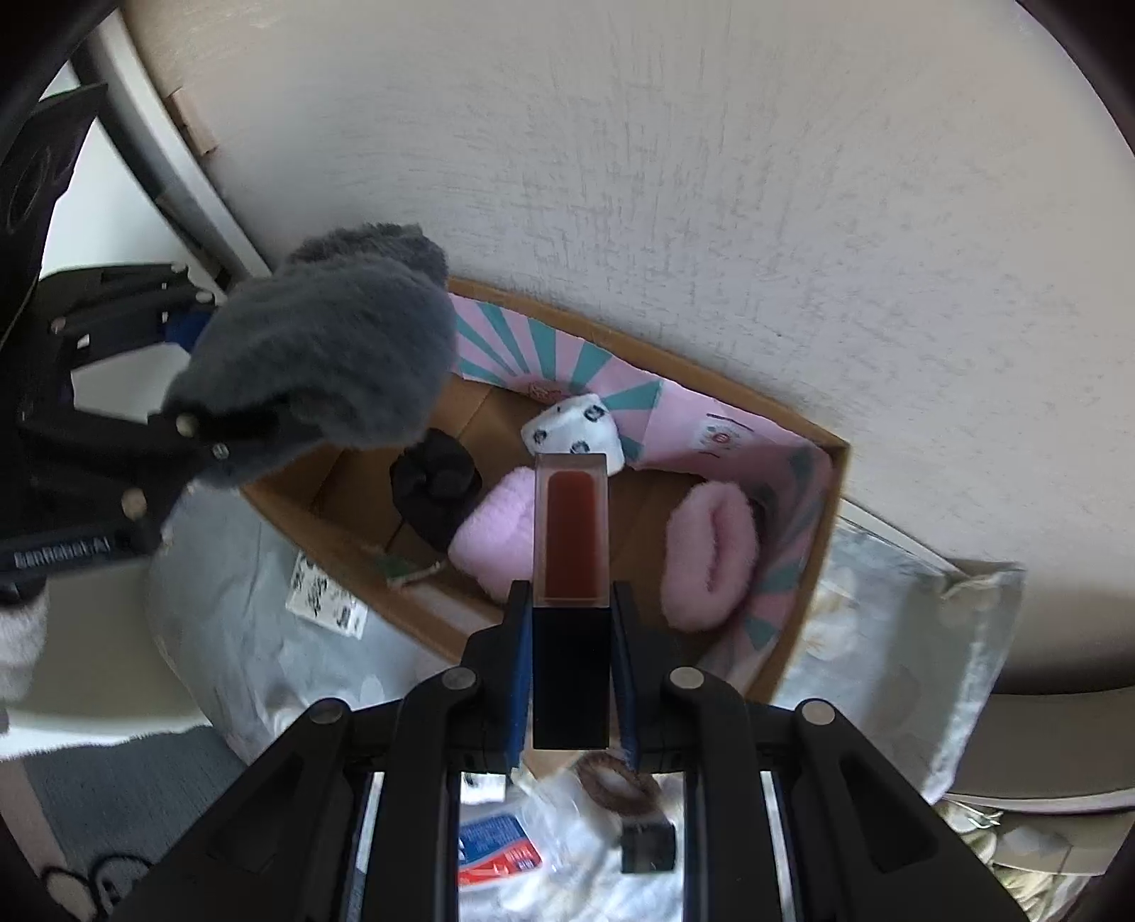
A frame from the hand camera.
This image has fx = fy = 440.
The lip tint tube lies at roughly 4 inches from the camera.
